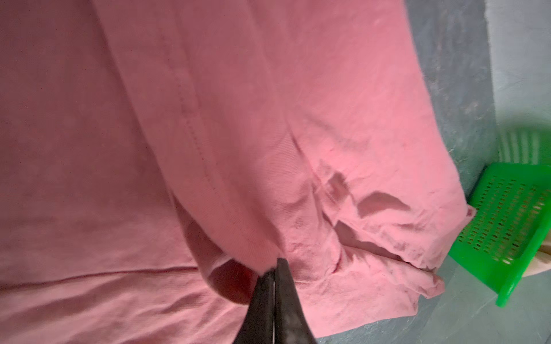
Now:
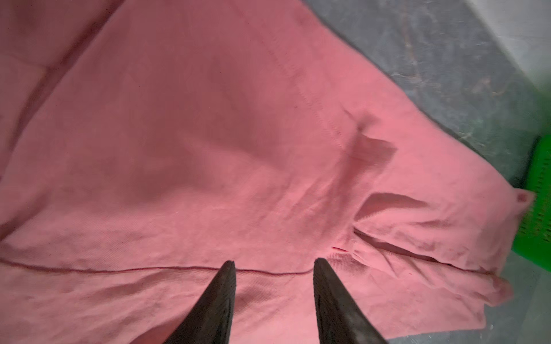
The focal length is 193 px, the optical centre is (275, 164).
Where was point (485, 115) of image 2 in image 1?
[465, 136]
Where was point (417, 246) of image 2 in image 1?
[394, 245]
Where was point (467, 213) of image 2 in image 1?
[433, 221]
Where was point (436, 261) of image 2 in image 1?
[401, 260]
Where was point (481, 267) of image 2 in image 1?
[427, 266]
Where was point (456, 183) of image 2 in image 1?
[434, 193]
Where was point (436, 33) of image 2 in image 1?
[460, 44]
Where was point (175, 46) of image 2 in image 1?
out of view
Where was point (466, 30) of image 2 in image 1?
[478, 50]
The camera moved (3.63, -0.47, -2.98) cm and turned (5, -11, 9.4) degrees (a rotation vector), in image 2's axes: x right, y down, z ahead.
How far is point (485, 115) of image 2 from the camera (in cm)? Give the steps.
Match in image 1: (465, 136)
Lens distortion: small
Corrected for the turn = (465, 136) rotated by (-5, 11, -9.4) degrees = (543, 107)
Parallax in x = 543 - 485 = 58 px
Pixels from centre = 543 - 275 = 268 px
Depth = (focal length · move right - pixels from centre · move ahead) / parallax = (193 · 3.63 - 268 · (-2.98)) / 58 = (700.59 - (-798.64)) / 58 = 1499.23 / 58 = 25.8 cm
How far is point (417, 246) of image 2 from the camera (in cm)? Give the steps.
Match in image 1: (394, 245)
Lens distortion: small
Corrected for the turn = (394, 245) rotated by (-5, 11, -9.4) degrees = (476, 253)
Parallax in x = 476 - 417 = 59 px
Pixels from centre = 476 - 275 = 201 px
Depth = (focal length · move right - pixels from centre · move ahead) / parallax = (193 · 3.63 - 201 · (-2.98)) / 59 = (700.59 - (-598.98)) / 59 = 1299.57 / 59 = 22.0 cm
